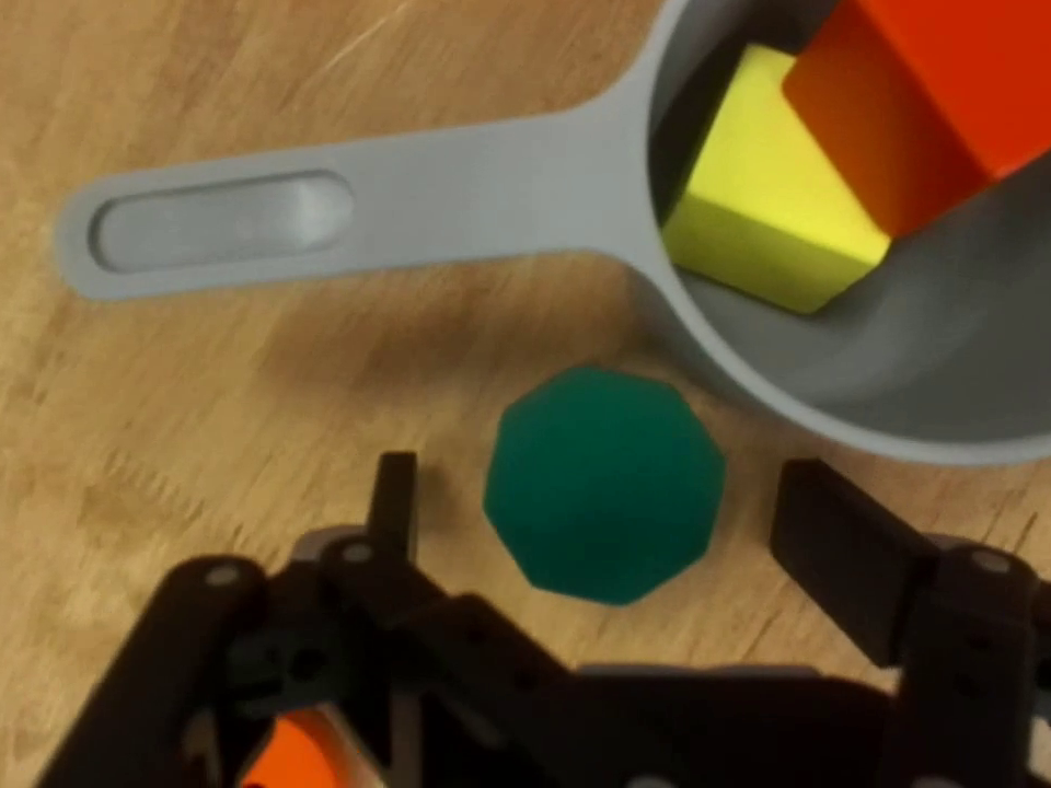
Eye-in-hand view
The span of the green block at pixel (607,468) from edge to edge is 3.7cm.
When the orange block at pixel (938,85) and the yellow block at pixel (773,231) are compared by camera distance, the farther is the yellow block.
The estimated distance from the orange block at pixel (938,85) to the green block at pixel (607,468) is 6.8cm.
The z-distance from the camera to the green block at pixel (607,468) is 12.7cm.
